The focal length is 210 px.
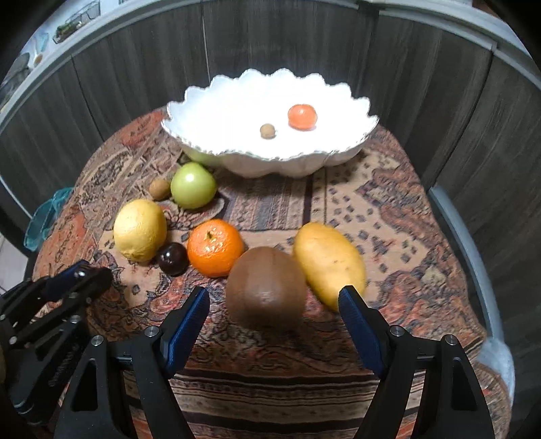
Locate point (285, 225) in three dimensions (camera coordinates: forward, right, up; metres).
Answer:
(0.203, 0.012, 0.007)

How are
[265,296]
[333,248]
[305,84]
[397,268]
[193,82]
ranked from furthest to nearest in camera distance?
[193,82]
[305,84]
[397,268]
[333,248]
[265,296]

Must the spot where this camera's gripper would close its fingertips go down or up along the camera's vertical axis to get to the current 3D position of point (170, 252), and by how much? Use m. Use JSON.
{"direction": "up", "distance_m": 0.019}

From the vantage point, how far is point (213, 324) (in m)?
0.150

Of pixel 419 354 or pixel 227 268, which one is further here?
pixel 227 268

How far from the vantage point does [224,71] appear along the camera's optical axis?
1.365 ft

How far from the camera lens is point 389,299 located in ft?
0.517

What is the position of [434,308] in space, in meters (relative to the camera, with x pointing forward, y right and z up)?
(0.148, 0.158, -0.074)

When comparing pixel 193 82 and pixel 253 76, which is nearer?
pixel 253 76

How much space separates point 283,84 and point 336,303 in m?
0.367

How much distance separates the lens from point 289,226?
0.203 meters

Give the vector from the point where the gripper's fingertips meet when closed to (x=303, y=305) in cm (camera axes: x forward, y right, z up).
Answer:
(0.1, 1.8, -1.1)

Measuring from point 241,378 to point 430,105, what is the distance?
0.510 m

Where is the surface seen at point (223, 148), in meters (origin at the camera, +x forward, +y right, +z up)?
(0.260, -0.068, 0.114)

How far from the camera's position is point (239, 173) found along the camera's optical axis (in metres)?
0.197

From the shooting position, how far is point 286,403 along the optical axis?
0.115 metres

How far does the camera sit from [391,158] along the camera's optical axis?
26.8 cm

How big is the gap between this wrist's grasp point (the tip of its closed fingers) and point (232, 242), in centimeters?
5.1

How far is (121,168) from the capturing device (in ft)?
0.828

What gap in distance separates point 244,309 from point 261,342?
0.143 feet

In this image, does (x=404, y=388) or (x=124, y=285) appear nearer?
(x=404, y=388)

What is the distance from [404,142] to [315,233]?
408mm

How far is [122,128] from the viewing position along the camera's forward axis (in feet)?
1.089

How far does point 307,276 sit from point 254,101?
318 millimetres

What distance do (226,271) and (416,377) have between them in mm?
192

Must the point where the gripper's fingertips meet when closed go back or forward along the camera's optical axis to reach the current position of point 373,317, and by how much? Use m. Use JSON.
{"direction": "back", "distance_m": 0.049}

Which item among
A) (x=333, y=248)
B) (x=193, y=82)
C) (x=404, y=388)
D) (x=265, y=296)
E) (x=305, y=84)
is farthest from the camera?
(x=193, y=82)
